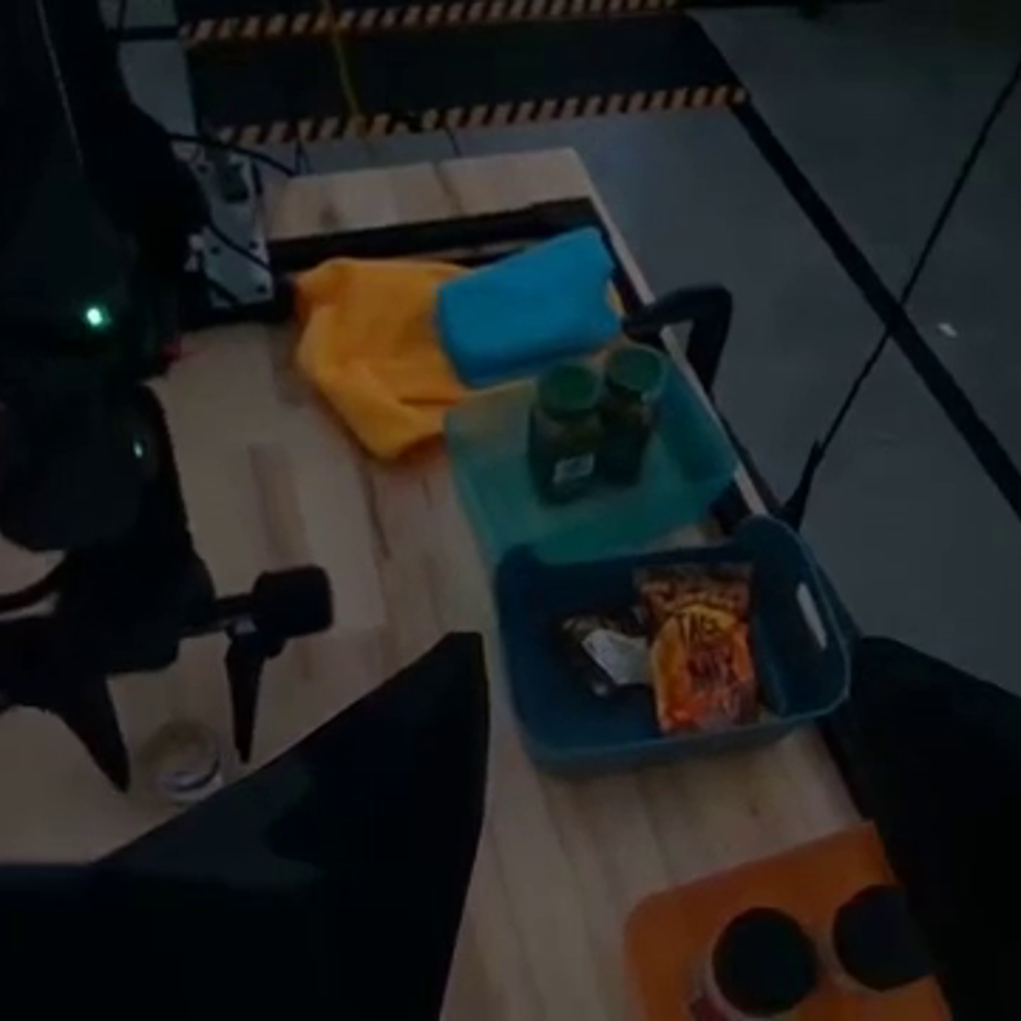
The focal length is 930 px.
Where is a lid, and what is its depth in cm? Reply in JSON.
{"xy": [636, 367], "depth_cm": 64.4}
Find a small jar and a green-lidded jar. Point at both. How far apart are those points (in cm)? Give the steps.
Small jar: pixel (755, 979), depth ≈ 41.7 cm
Green-lidded jar: pixel (568, 395), depth ≈ 63.6 cm
Offset across the image ≈ 30.6 cm
Depth offset = 63.6 - 41.7 = 21.9 cm
Distance = √(offset across the image² + depth offset²) = √(30.6² + 21.9²) = 37.6 cm
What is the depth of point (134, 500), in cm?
38.7
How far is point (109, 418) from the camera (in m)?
0.383
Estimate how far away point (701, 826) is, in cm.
56.5
